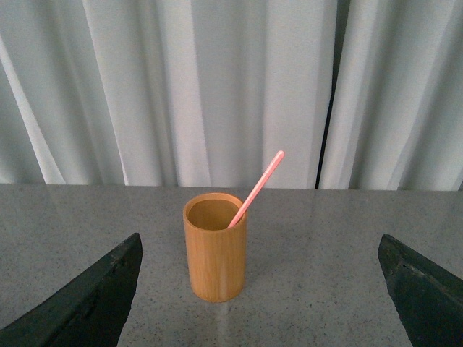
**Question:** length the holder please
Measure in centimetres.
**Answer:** 14.7 centimeters

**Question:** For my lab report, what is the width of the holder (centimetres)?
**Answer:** 7.4 centimeters

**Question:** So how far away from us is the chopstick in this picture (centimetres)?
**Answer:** 33.7 centimeters

